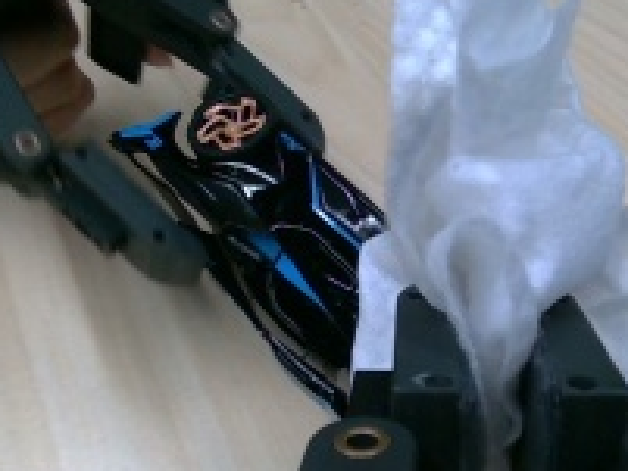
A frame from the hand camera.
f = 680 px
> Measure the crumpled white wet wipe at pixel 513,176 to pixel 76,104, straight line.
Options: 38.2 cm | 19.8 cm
19.8 cm
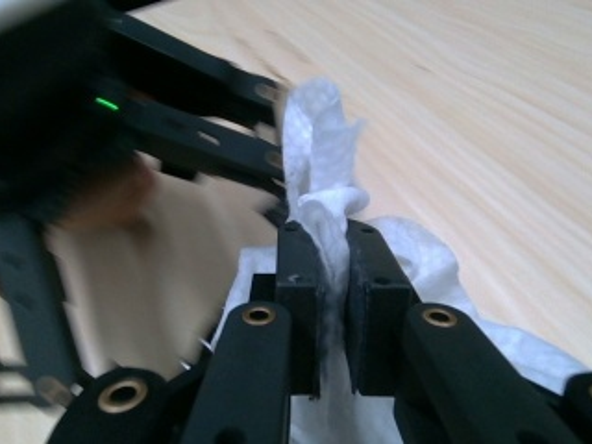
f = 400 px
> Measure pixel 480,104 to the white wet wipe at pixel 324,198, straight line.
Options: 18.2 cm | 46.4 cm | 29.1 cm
18.2 cm
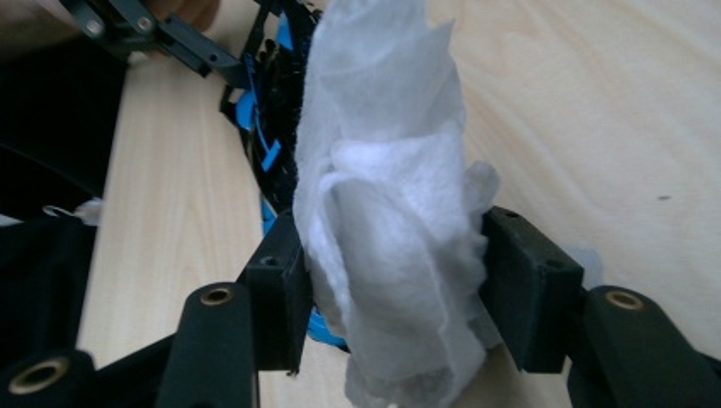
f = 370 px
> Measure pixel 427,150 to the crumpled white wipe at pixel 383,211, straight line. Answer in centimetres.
1.5 cm.
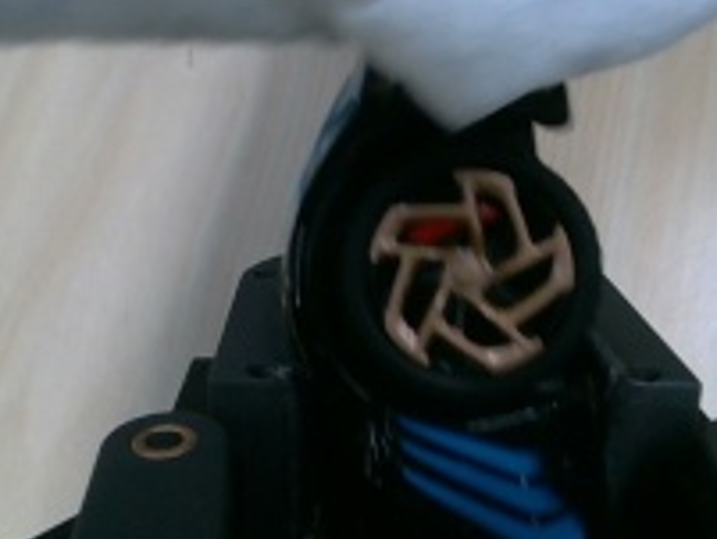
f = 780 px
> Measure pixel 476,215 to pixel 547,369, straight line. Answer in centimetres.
1.7 cm.
